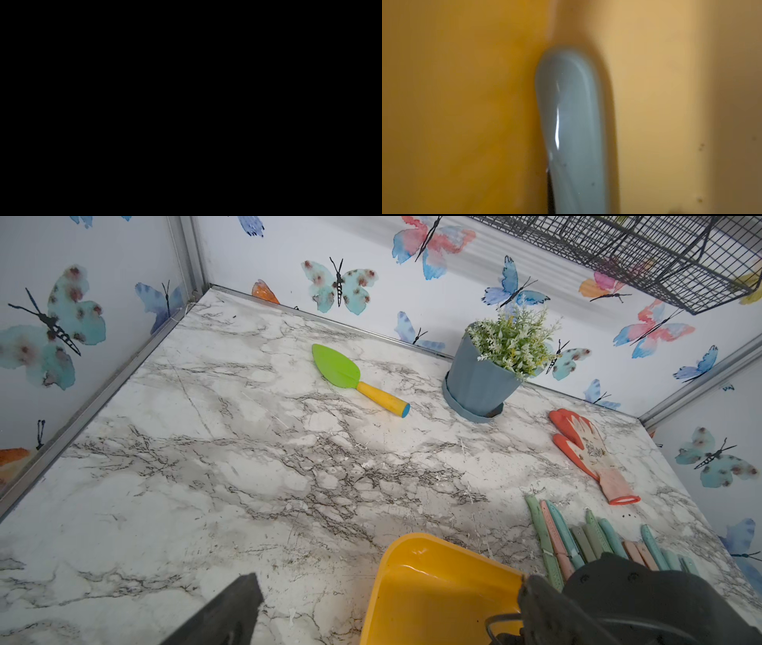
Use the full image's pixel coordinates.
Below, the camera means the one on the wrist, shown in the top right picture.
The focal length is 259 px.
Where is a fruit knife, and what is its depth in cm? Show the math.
Location: (573, 145)
Edge pixels: (548, 187), (609, 181)
Apparent span = √((609 − 548)² + (187 − 181)²) = 61 px
Actual span ≈ 2.2 cm
Distance from the camera = focal length × actual span ÷ apparent span = 259 × 2.2 ÷ 61 = 9.3 cm
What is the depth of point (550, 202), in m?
0.097
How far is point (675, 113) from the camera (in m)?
0.092
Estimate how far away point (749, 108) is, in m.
0.089
